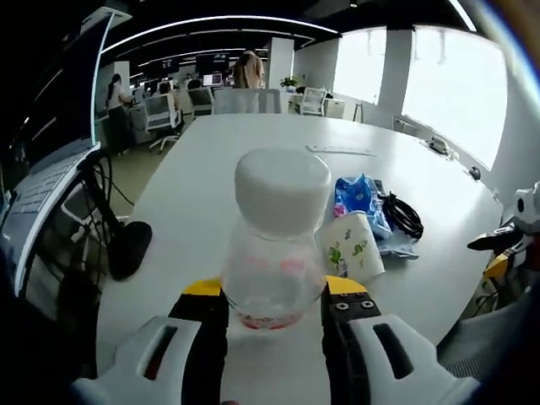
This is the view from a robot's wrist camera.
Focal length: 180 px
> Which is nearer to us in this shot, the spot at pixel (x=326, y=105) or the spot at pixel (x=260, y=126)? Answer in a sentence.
Weighing the spot at pixel (x=326, y=105) against the spot at pixel (x=260, y=126) for camera distance, the nearer is the spot at pixel (x=260, y=126).
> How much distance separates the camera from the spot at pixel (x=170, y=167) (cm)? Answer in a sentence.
From where the picture was taken, the spot at pixel (x=170, y=167) is about 39.4cm away.
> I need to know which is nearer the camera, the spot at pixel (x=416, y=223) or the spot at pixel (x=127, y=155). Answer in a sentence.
Depth-wise, of the spot at pixel (x=416, y=223) and the spot at pixel (x=127, y=155), the nearer is the spot at pixel (x=416, y=223).
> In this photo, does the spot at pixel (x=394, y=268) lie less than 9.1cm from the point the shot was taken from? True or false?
False.
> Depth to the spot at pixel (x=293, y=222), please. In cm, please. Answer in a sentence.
The camera sees the spot at pixel (x=293, y=222) at a depth of 5.9cm.
